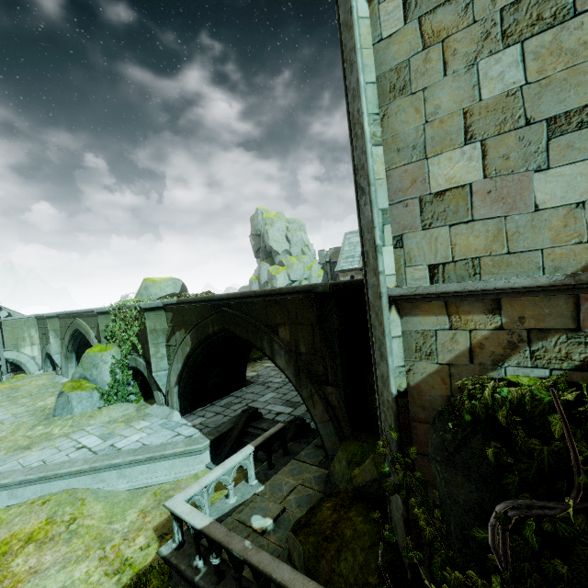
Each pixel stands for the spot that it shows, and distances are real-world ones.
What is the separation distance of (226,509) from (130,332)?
34.1 ft

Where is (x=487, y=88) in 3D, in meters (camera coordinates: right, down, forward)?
(2.27, -2.41, 3.45)

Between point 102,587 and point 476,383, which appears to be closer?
point 476,383

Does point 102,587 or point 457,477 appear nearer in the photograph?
point 457,477

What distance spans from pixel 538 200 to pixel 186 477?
11.5 meters

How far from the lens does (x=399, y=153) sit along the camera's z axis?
4.10m

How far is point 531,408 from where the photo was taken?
9.01ft

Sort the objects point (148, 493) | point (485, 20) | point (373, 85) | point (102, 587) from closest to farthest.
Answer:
point (485, 20) < point (373, 85) < point (102, 587) < point (148, 493)

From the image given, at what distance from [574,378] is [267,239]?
162 ft

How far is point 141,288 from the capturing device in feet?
65.7

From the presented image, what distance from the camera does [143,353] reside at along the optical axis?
1416 centimetres

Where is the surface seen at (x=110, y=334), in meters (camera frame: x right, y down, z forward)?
(-9.90, 2.21, 15.88)

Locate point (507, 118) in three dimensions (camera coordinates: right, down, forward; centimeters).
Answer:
(245, -201, 337)

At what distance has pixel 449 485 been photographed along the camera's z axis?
3371 millimetres

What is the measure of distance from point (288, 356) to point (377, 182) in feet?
18.9

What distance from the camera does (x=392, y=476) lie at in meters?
4.57

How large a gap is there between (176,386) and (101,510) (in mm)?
4561

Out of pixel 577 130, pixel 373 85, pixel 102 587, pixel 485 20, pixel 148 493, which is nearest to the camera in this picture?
pixel 577 130

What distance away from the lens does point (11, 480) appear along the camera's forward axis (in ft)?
29.8

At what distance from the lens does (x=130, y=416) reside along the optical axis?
1323 cm

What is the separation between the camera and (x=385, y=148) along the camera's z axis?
4.20 metres

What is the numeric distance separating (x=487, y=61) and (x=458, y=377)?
385cm
